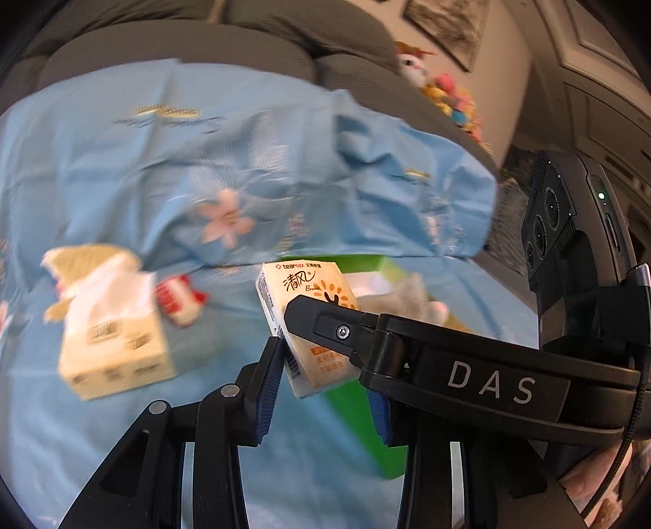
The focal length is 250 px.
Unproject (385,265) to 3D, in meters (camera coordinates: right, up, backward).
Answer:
(0.105, 0.023, -0.414)

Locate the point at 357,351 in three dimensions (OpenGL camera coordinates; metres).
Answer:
(0.012, -0.025, -0.083)

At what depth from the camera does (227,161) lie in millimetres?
316

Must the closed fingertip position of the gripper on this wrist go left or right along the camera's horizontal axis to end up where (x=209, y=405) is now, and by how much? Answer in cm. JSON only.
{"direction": "left", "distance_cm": 3.3}

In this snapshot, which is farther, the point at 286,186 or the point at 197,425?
the point at 286,186

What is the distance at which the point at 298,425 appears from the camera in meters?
0.210

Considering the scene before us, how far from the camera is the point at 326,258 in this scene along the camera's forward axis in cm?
35.0

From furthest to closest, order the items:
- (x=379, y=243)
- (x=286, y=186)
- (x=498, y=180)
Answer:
(x=498, y=180)
(x=379, y=243)
(x=286, y=186)

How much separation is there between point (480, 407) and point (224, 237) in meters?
0.376

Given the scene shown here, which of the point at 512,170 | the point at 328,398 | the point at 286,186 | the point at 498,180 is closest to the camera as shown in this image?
the point at 328,398

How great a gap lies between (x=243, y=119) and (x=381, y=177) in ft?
1.043

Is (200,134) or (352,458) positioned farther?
(200,134)

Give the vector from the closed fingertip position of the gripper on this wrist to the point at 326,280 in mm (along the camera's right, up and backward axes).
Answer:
(2, 34, -5)

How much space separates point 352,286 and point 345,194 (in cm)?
19.6

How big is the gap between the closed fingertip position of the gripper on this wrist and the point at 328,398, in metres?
0.139

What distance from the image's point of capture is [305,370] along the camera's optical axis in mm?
105

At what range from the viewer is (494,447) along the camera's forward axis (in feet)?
0.136

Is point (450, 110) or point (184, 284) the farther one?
point (450, 110)

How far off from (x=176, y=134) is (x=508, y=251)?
4.339ft

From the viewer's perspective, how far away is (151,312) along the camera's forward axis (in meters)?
0.210

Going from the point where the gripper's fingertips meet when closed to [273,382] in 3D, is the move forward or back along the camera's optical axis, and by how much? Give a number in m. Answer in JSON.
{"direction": "back", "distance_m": 0.046}

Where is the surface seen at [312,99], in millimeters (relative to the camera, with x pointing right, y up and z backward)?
(-18, 309, -352)

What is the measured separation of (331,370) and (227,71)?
0.454 m

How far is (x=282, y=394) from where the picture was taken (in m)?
0.234

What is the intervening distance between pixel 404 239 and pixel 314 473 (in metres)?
0.555

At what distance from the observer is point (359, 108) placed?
0.512 meters

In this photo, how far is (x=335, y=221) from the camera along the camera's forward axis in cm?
50.7
